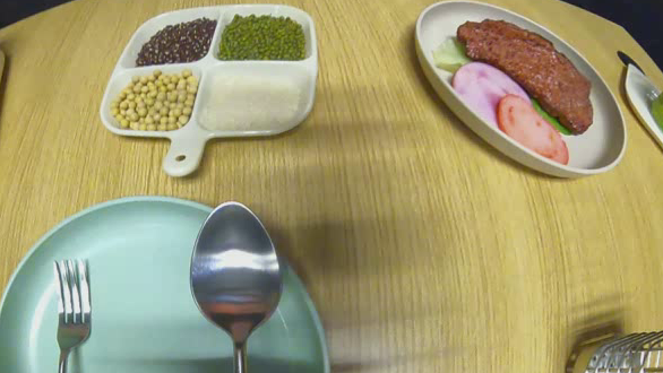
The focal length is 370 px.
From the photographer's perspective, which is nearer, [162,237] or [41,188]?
[162,237]

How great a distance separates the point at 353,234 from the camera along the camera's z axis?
225 mm

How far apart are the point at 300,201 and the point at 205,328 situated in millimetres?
106

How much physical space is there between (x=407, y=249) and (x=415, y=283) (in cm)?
2.4

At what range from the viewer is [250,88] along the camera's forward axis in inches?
10.24

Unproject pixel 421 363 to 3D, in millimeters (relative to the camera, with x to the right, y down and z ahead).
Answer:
(59, 114, 191)

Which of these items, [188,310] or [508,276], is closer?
[188,310]

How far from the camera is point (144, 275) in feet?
0.64

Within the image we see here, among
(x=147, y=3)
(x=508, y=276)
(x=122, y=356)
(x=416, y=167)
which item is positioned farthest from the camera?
(x=147, y=3)

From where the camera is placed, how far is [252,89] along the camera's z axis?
0.26 m

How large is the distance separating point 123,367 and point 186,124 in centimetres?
19.0

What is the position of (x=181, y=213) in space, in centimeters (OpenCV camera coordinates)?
(-8.4, 1.6, 19.6)

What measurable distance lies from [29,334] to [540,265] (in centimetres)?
34.8

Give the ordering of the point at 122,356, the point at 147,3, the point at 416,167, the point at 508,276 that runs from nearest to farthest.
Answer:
1. the point at 122,356
2. the point at 508,276
3. the point at 416,167
4. the point at 147,3

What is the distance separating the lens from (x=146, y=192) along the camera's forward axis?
230mm

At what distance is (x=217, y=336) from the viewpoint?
0.18 m

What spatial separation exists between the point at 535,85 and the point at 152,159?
308 millimetres

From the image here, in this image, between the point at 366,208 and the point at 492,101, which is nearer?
the point at 366,208

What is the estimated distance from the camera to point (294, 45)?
28.0 centimetres

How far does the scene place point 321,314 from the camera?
0.20 metres

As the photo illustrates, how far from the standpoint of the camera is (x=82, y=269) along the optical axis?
0.19m

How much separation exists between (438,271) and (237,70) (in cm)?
21.3

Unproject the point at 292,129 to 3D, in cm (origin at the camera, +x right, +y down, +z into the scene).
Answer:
(-2.6, -4.6, 25.7)
